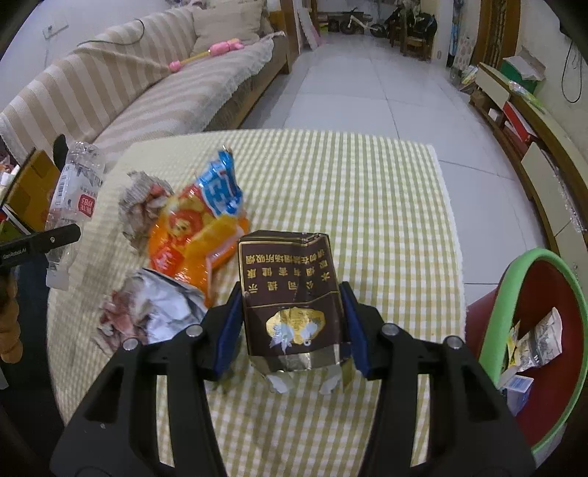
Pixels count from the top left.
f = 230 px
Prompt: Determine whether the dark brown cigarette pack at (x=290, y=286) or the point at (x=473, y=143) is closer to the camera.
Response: dark brown cigarette pack at (x=290, y=286)

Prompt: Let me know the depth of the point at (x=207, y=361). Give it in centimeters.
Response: 6.4

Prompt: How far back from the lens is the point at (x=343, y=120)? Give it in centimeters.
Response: 103.1

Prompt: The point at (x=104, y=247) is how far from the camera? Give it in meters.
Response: 0.217

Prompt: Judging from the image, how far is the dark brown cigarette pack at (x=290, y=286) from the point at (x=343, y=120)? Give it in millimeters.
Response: 1123

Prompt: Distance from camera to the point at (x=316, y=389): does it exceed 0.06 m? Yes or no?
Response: Yes.

